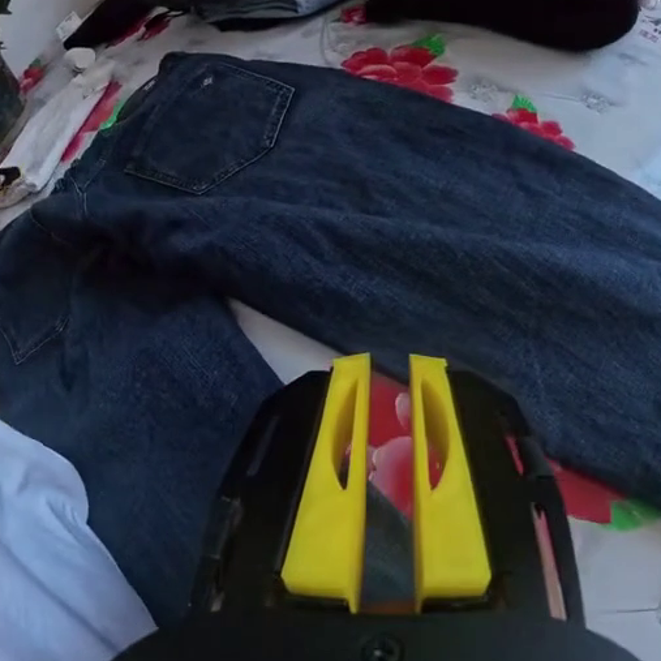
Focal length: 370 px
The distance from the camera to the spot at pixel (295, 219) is 28.3 centimetres.
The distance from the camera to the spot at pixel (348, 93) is 37.9 centimetres.
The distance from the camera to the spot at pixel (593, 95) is 31.5 centimetres.
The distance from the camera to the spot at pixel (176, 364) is 30.8 centimetres.
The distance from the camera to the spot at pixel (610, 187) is 26.6 centimetres.
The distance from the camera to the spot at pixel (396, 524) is 23.1 centimetres.
